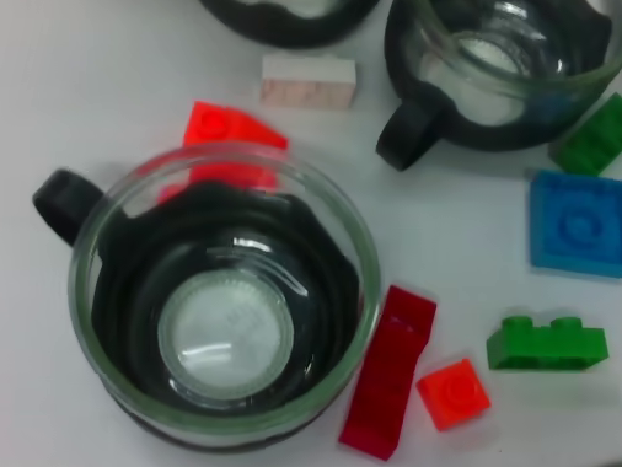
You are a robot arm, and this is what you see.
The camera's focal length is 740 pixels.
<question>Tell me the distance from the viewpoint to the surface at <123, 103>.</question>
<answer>about 25.3 cm</answer>
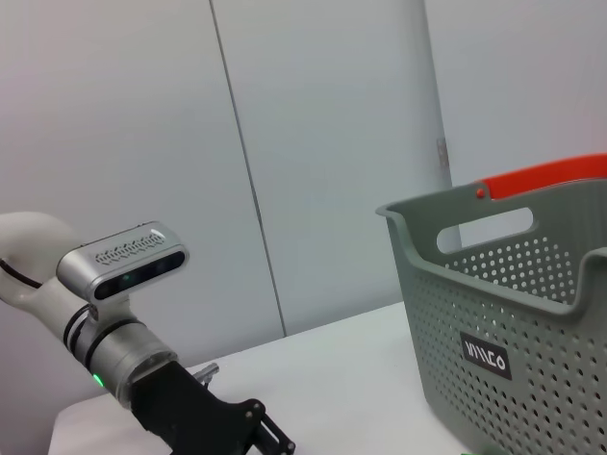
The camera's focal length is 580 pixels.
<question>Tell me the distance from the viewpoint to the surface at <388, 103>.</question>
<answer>about 86.4 cm</answer>
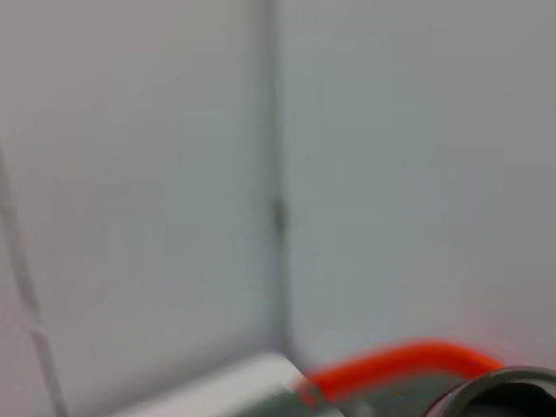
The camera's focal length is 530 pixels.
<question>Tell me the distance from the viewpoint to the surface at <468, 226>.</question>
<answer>about 41.3 cm</answer>
